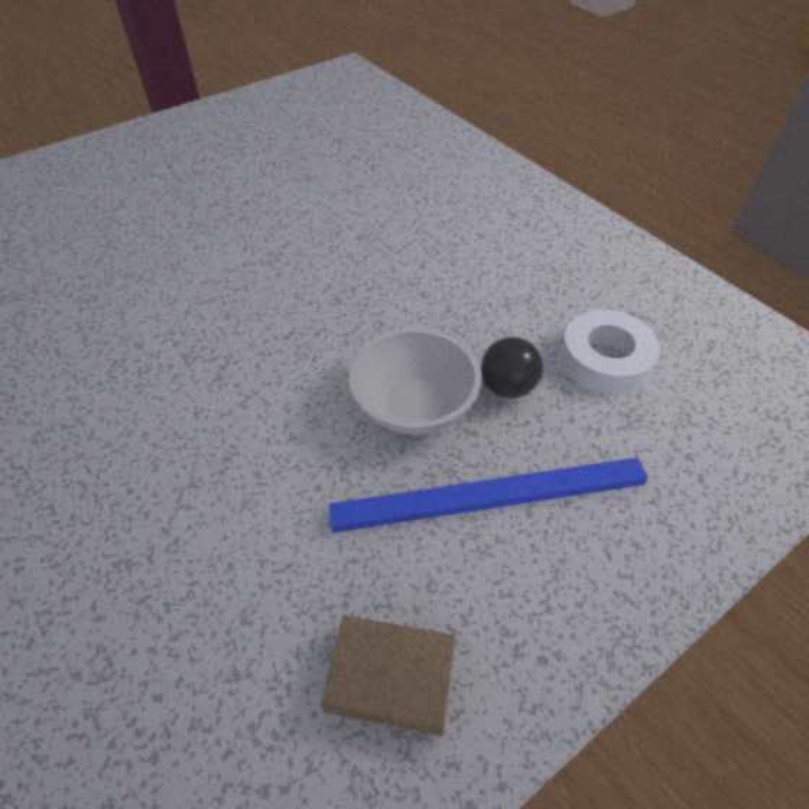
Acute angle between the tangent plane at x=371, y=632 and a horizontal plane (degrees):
0
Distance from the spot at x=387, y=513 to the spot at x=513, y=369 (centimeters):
11.9
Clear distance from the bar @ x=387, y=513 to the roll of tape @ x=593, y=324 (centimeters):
5.6
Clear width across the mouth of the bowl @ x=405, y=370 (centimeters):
7.5
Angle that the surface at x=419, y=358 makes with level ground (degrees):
46
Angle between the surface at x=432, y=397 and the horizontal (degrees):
0
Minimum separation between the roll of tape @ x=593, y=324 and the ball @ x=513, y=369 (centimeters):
2.4
